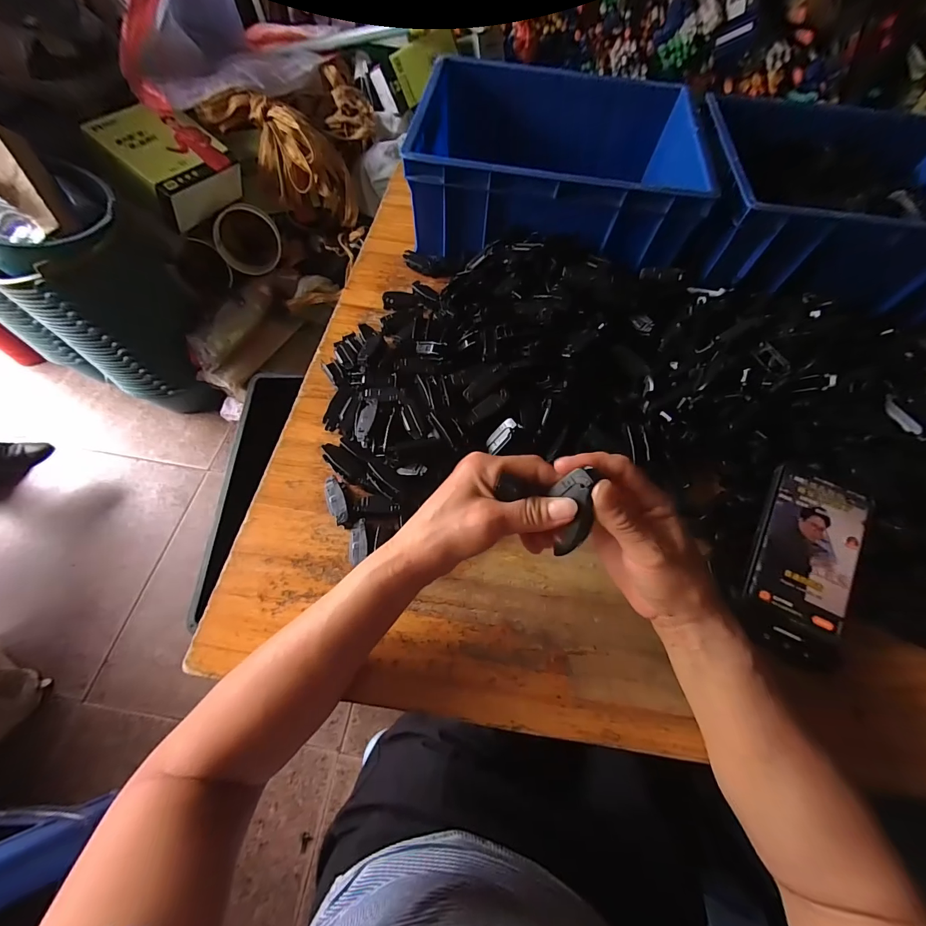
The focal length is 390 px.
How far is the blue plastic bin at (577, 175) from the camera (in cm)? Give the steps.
Edge pixels: (401, 164), (711, 168)
True span across the view: about 40.4 cm
Apparent span = sqrt((711 - 401)^2 + (168 - 164)^2) = 310 px
Depth = focal length * true span / apparent span = 390 * 40.4 / 310 = 50.8 cm
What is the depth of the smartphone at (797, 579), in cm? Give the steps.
Edge pixels: (825, 479), (781, 655)
True span across the view: about 15.5 cm
Apparent span = sqrt((825 - 781)^2 + (655 - 479)^2) = 181 px
Depth = focal length * true span / apparent span = 390 * 15.5 / 181 = 33.4 cm
